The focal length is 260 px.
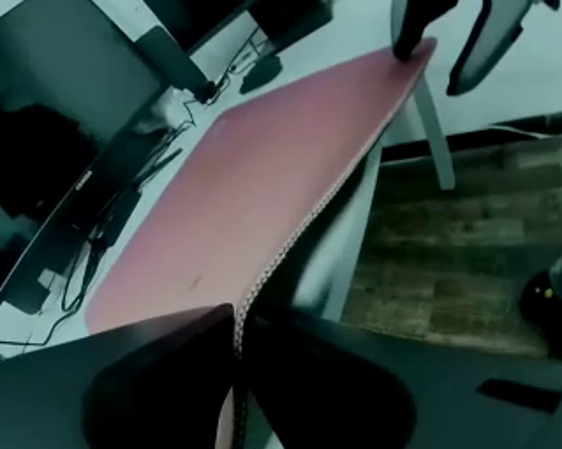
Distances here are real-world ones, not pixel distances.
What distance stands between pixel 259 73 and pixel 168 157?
25.8 cm

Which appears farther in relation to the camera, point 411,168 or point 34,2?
point 411,168

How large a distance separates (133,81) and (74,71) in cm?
12.7

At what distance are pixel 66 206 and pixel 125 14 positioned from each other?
2.088ft

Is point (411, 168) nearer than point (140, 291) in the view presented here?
No

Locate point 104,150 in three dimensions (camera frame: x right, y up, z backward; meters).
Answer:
(-0.347, 0.140, -0.439)

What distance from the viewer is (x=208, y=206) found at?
0.27 metres

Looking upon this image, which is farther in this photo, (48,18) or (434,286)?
(434,286)

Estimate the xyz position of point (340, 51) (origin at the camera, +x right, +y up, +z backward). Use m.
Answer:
(0.098, 0.252, -0.348)

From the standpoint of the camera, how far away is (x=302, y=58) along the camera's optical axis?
41.9cm

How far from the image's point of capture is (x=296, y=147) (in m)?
0.24

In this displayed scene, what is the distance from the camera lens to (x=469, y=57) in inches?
6.28

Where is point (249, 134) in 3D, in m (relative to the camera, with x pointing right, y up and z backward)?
(-0.040, 0.117, -0.332)

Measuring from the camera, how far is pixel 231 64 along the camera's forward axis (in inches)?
28.13

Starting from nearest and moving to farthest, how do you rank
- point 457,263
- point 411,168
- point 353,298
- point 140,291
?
point 140,291 → point 457,263 → point 353,298 → point 411,168

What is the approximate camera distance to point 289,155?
238 mm

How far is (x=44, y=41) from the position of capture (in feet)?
1.02

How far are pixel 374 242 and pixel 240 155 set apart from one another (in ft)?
2.79

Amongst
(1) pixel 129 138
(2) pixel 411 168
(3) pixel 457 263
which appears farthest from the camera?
(2) pixel 411 168

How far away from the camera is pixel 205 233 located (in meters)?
0.25

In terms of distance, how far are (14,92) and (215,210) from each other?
45.9 cm

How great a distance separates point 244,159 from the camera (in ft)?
0.96

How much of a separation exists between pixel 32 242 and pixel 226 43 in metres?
0.80
